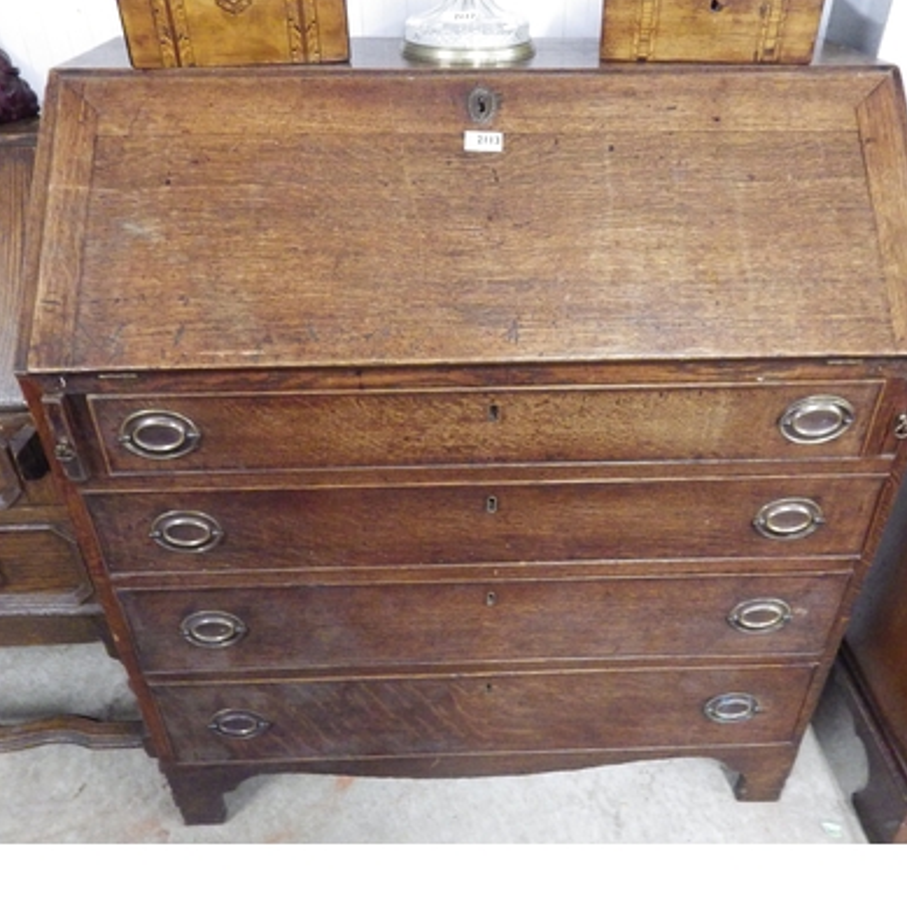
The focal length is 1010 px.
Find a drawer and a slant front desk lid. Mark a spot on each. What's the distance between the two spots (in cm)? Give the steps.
Drawer: pixel (481, 430), depth ≈ 105.3 cm
Slant front desk lid: pixel (476, 215), depth ≈ 104.7 cm
Difference in the image plane ≈ 22.2 cm
Depth difference = 105.3 - 104.7 = 0.6 cm
Distance = sqrt(difference in the image plane^2 + depth difference^2) = sqrt(22.2^2 + 0.6^2) = 22.2 cm
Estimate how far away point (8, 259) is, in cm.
126.9
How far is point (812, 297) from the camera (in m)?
1.026
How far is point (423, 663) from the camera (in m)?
1.264
